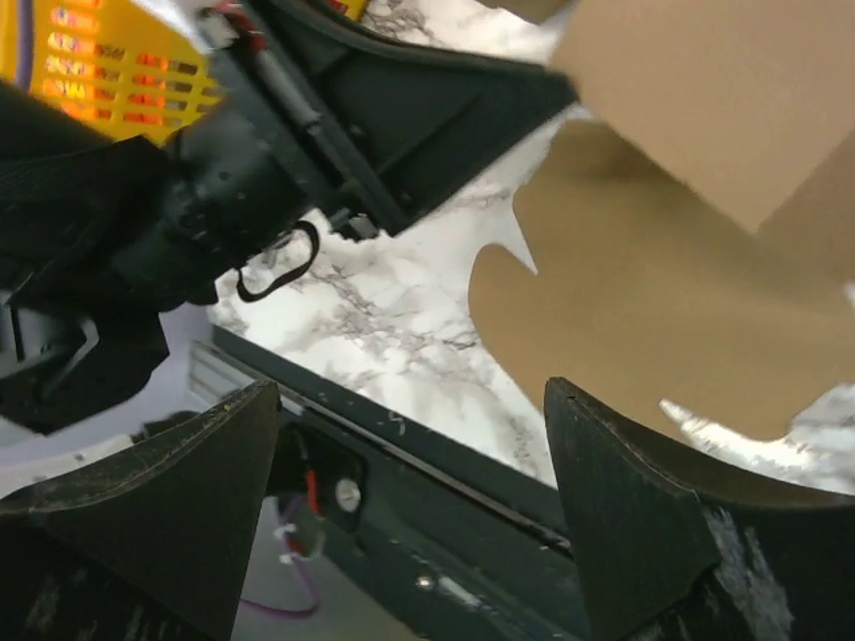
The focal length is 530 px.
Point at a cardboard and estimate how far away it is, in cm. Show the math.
Location: (651, 303)
Edges: (524, 233), (792, 415)
Apparent size = sqrt((792 - 524)^2 + (415 - 233)^2) = 324 px
Real size ≈ 17.0 cm
Depth = focal length * real size / apparent size = 530 * 17.0 / 324 = 27.8 cm
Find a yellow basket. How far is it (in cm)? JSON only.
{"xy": [111, 66], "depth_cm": 35.4}
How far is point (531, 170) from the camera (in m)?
0.322
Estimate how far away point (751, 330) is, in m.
0.239
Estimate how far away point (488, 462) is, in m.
0.352
